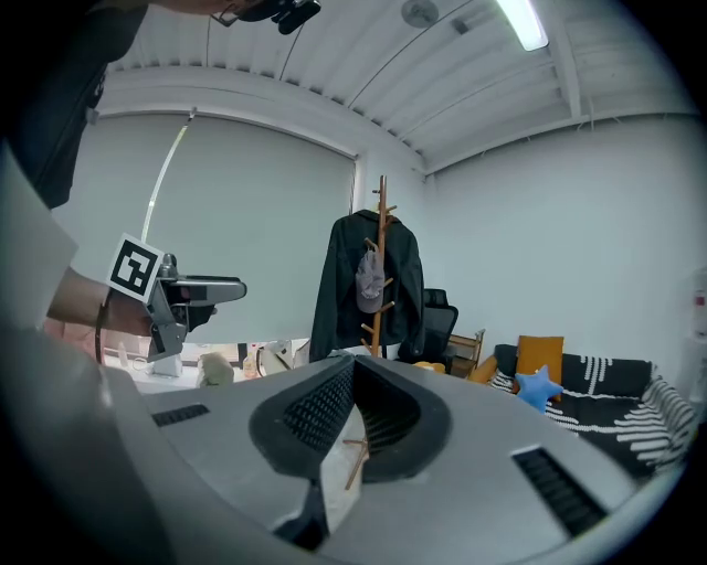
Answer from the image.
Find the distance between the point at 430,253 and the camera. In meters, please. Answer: Depth: 2.070 m.
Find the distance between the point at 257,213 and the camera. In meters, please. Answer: Depth: 1.235 m.
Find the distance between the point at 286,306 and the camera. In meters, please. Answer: Depth: 1.382 m.
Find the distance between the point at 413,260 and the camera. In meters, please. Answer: Depth: 0.842 m.
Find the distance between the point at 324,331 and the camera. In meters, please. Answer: Depth: 0.682 m.
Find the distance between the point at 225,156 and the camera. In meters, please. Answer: Depth: 1.027 m.
